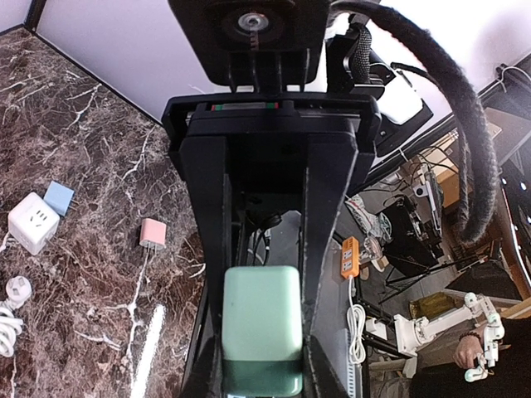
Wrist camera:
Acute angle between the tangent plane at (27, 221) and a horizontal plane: 5°
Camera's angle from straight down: 57°
